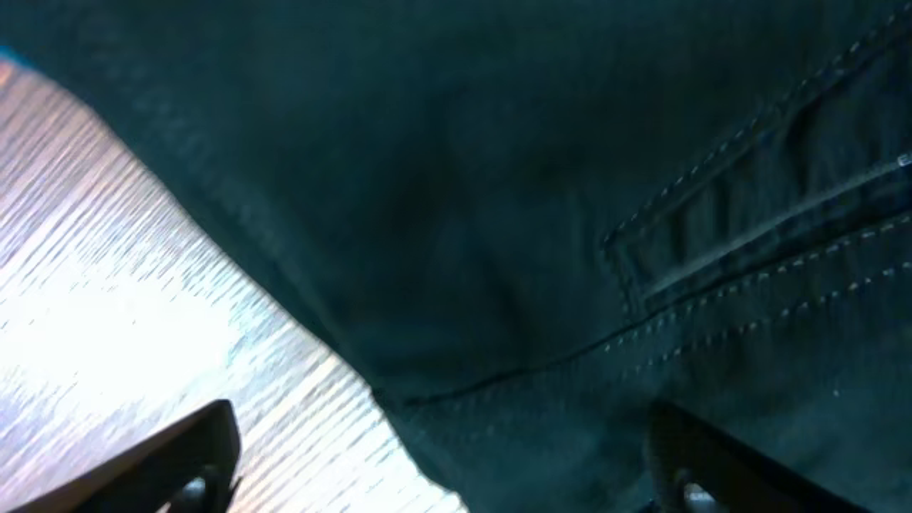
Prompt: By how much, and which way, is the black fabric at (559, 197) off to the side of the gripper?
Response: Right 3.0 centimetres

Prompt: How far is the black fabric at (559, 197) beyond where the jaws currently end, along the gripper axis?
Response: Approx. 5.2 centimetres

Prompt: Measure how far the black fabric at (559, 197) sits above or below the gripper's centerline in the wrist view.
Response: Up 3.2 centimetres

